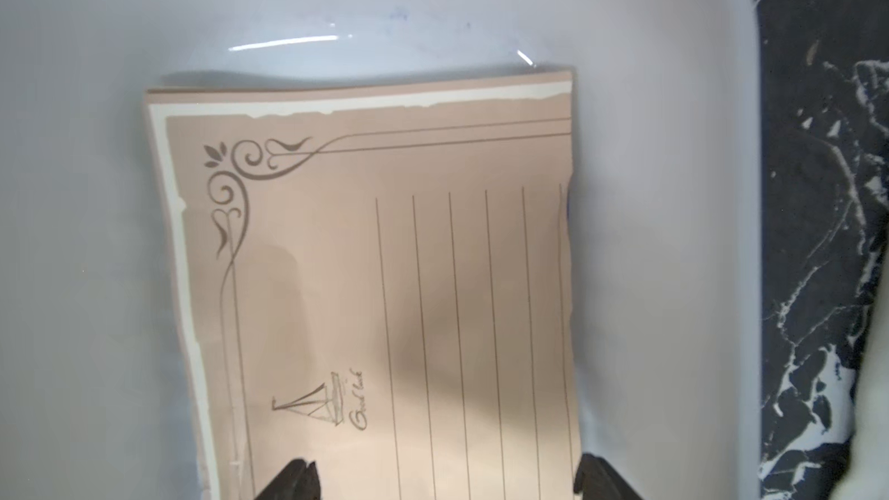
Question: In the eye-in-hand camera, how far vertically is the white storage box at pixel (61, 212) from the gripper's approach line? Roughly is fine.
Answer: Up: 2 inches

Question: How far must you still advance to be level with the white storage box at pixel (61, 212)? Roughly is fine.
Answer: 2 inches

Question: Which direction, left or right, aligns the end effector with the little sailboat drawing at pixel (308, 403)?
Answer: Left

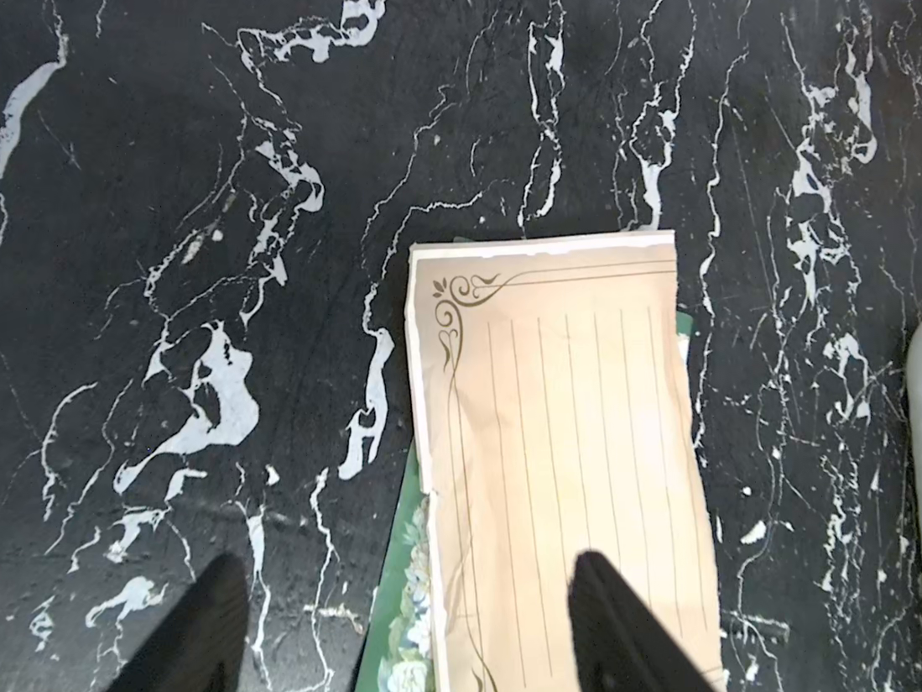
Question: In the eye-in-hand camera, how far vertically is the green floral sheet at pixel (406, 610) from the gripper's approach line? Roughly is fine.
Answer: Down: 4 inches

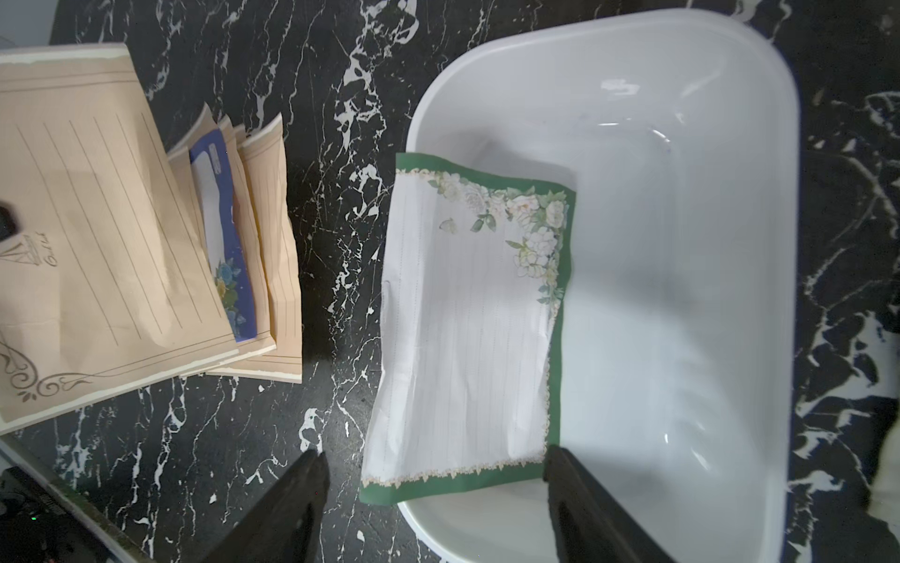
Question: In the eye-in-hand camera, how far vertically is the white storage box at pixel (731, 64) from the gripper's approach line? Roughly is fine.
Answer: Up: 4 inches

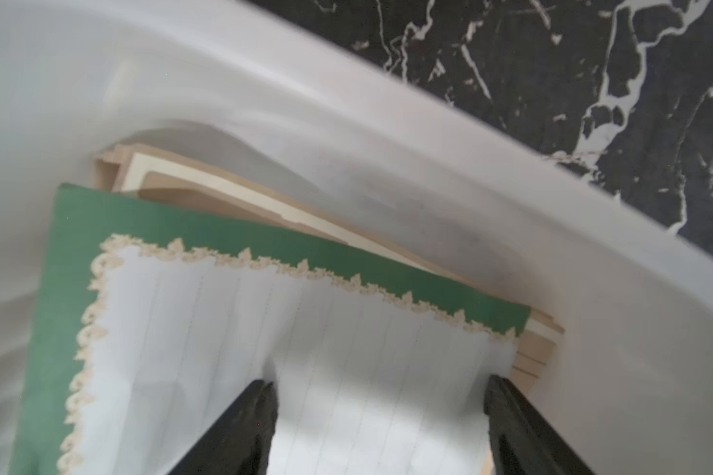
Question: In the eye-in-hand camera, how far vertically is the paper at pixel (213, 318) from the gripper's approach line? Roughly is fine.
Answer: Up: 1 inch

